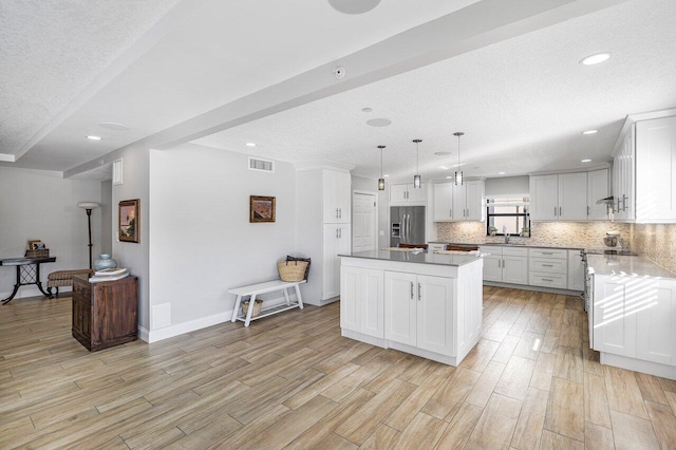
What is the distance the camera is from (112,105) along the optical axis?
272 cm

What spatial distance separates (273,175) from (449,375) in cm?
375

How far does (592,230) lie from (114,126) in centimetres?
787

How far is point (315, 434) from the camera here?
218 centimetres

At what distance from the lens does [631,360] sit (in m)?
3.04

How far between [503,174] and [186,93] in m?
6.44

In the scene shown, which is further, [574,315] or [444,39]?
[574,315]

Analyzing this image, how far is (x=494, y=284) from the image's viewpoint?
7.00m

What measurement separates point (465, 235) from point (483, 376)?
5.22 metres

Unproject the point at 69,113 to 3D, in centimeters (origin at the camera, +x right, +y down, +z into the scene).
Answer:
(-243, -101, 295)

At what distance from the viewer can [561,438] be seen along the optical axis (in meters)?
2.11

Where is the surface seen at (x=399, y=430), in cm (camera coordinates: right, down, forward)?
(42, 139, 222)

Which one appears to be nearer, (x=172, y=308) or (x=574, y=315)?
(x=172, y=308)

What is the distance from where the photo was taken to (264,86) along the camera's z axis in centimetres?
240

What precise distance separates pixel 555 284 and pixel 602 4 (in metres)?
6.16

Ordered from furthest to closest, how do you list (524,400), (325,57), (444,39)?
(524,400) > (325,57) > (444,39)

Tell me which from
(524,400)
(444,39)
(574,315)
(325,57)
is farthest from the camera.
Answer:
(574,315)

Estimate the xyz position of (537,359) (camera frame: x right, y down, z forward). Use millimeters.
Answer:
(2019, 1366, 3314)

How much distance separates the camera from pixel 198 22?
1.64m

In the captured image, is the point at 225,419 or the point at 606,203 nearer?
the point at 225,419

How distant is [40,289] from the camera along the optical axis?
6.11 metres

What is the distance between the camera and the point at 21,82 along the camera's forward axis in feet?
7.95

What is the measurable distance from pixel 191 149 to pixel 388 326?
3241 millimetres
